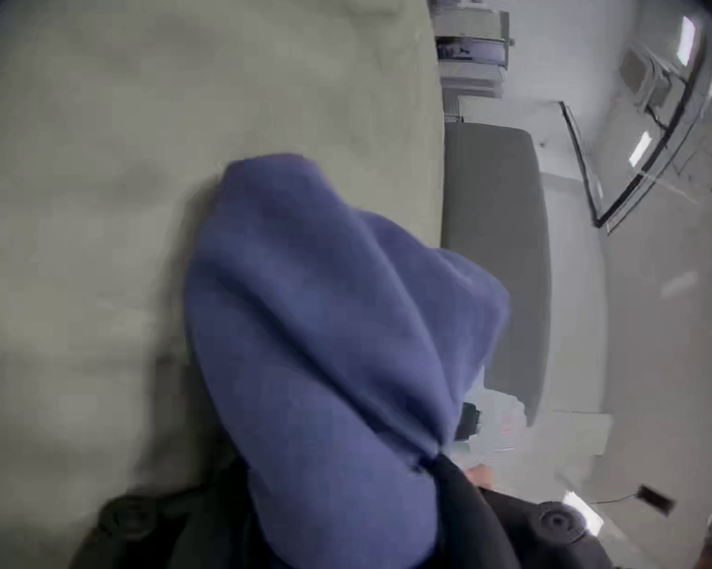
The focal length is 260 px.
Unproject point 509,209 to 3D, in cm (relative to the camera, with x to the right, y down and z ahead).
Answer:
(71.1, -36.1, 105.3)

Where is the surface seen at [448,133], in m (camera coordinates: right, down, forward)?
(0.515, -0.849, 1.258)

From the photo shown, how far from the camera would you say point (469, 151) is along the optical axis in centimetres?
119.9

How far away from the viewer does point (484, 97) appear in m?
4.903

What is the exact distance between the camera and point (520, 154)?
1.132m

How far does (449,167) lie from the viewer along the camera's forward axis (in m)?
1.189

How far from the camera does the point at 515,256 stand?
995mm

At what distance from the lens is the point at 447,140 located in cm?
125.3

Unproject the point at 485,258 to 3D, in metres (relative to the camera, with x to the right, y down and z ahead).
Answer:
(0.551, -0.117, 1.027)

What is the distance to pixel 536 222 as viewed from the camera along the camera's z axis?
100.6cm

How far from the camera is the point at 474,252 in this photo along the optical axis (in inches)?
41.11

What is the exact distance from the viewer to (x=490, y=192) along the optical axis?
1101mm
